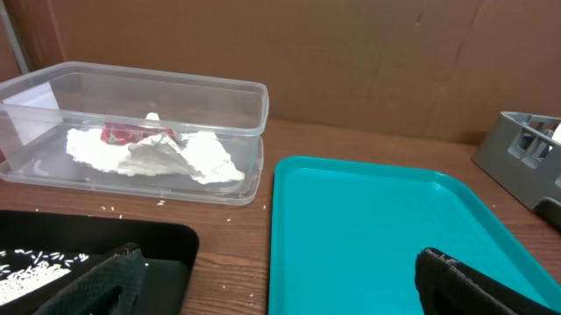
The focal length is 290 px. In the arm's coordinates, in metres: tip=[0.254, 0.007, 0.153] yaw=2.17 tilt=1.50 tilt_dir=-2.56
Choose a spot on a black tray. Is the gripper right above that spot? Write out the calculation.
Black tray: pixel (68, 234)
Spot straight below the gripper: below the image
Offset right in the image ≈ -0.179 m
Offset up in the image ≈ 0.126 m
Image right, in the arm's axes = (cos(yaw), sin(yaw)) = (cos(2.17), sin(2.17)) = (-0.564, 0.826)
Image up, in the arm's axes = (-sin(yaw), cos(yaw)) = (-0.826, -0.564)
Move = offset right * image right + offset up * image up = -0.179 * (-0.564, 0.826) + 0.126 * (-0.826, -0.564) = (-0.003, -0.219) m
Target = tip + move = (0.254, 0.007) + (-0.003, -0.219) = (0.251, -0.212) m
Distance to move = sqrt((-0.003)^2 + (-0.219)^2) = 0.219 m
Lined up (within 0.02 m)? 0.219 >= 0.02, so no
